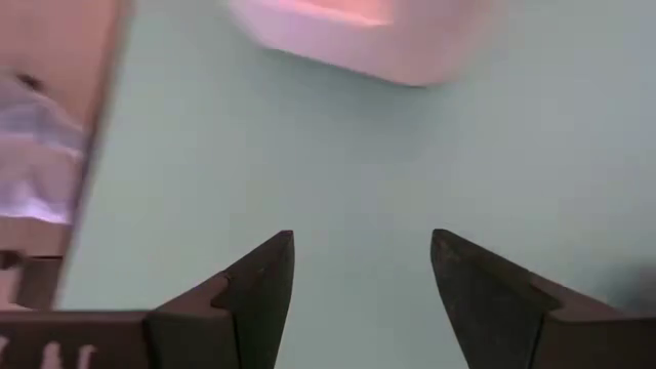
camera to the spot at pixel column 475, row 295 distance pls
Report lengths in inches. 3.1 inches.
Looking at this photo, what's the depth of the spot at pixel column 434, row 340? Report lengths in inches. 6.0 inches.
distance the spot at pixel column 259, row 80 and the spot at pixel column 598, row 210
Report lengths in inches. 7.2 inches.
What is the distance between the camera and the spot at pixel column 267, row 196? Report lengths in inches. 6.9 inches.
